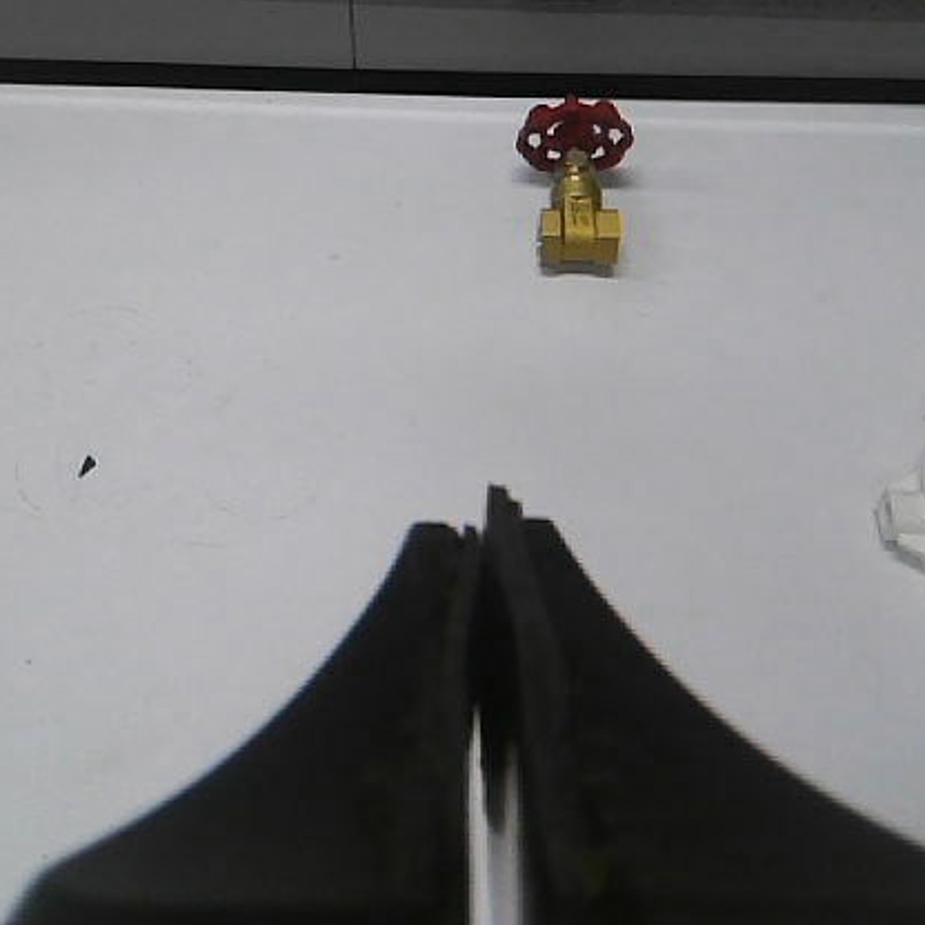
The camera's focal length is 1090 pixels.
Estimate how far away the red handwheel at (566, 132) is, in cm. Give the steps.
True size ≈ 5.0 cm
Endpoints: (518, 134), (629, 130)
Apparent size = sqrt((629 - 518)^2 + (134 - 130)^2) = 111 px
Distance = focal length * true size / apparent size = 1090 * 5.0 / 111 = 49.1 cm
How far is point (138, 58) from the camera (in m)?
0.551
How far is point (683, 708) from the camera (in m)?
0.081
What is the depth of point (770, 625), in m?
0.369
